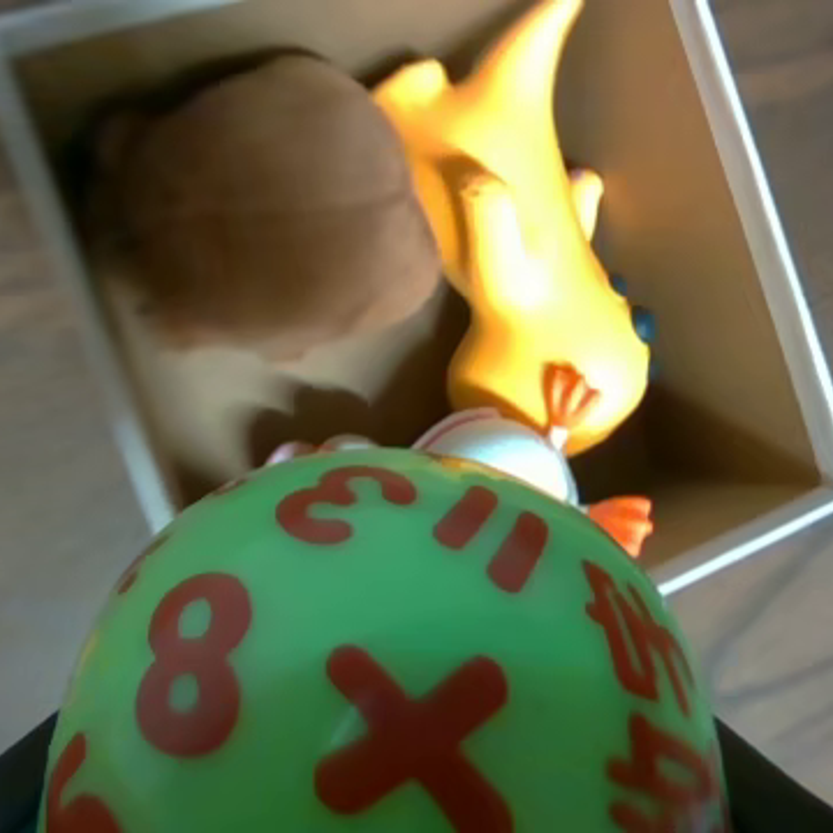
To bring the brown plush to the green ball, is the motion to the right or to the left in the image? right
Answer up or down. In the frame, which way is the green ball from the yellow toy? down
Is the green ball on the right-hand or left-hand side of the yellow toy in this picture? left
For the yellow toy to reach the green ball, which depth direction relative to the camera is needed: farther or closer? closer
If someone dragged the brown plush to the green ball, would that drag bring the object closer to the camera or farther from it? closer
